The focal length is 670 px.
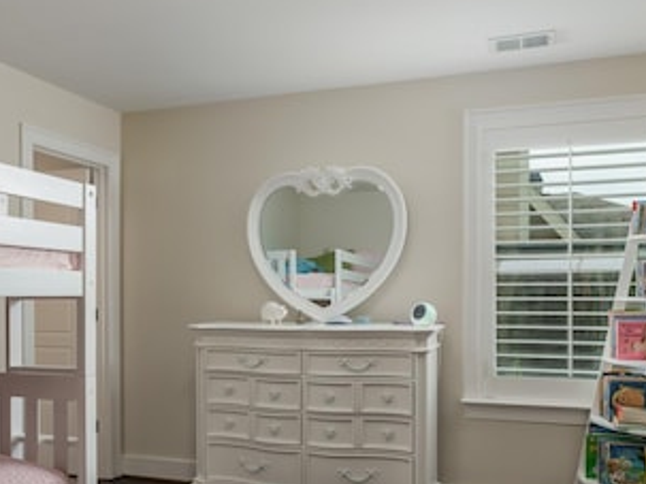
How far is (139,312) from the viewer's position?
4.22m

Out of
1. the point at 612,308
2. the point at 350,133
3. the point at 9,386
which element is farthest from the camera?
the point at 350,133

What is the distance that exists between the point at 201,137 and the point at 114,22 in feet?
4.25

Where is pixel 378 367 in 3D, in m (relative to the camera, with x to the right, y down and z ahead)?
(0.26, 0.62, 3.23)

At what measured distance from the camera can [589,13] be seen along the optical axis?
2.98 metres

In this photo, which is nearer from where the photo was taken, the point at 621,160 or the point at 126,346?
the point at 621,160

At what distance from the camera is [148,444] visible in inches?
162

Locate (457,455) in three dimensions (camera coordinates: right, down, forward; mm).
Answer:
(718, 1155, 3557)

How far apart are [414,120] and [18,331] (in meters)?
2.31

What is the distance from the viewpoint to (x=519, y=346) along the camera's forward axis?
3548mm

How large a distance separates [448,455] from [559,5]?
7.32 feet

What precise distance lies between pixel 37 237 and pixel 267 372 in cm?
158

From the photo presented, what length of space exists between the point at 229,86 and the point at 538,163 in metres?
1.73

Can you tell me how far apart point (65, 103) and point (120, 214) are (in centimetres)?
77

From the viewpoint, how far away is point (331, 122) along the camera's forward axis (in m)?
3.94

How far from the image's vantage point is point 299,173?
3900 mm

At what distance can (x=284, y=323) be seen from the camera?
12.8 ft

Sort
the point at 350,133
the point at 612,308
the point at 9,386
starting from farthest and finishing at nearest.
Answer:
the point at 350,133, the point at 612,308, the point at 9,386

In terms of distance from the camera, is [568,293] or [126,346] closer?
[568,293]

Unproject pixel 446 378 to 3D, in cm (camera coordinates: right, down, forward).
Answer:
(66, 75, 362)

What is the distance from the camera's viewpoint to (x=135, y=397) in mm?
4166

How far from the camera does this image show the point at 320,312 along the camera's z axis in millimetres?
3789

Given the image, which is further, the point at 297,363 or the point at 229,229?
the point at 229,229
